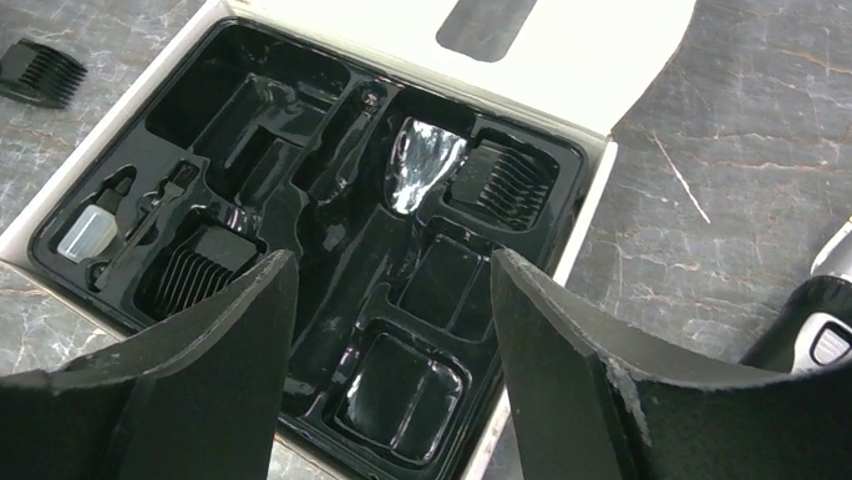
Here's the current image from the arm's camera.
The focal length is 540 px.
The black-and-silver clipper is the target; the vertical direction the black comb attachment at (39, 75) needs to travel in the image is down.
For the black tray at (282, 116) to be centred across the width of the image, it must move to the right.
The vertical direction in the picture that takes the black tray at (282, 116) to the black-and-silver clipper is down.
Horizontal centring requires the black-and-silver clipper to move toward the left.
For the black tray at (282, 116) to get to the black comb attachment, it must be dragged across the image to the left.
